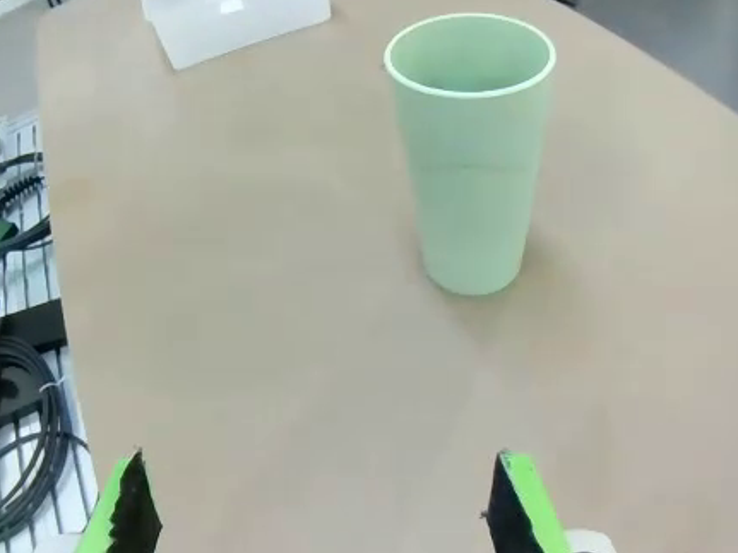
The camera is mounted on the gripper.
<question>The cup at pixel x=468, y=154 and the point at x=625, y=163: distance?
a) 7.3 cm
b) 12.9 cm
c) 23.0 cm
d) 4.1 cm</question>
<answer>c) 23.0 cm</answer>
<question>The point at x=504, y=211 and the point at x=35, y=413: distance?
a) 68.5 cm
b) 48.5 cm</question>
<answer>b) 48.5 cm</answer>
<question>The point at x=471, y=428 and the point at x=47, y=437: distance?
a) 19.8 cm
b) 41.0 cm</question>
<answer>b) 41.0 cm</answer>
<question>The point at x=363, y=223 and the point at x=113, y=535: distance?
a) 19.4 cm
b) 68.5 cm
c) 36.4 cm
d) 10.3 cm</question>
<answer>c) 36.4 cm</answer>
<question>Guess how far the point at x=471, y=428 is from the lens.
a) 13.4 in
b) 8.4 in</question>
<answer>a) 13.4 in</answer>
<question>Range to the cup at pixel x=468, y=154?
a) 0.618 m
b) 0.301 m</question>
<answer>b) 0.301 m</answer>
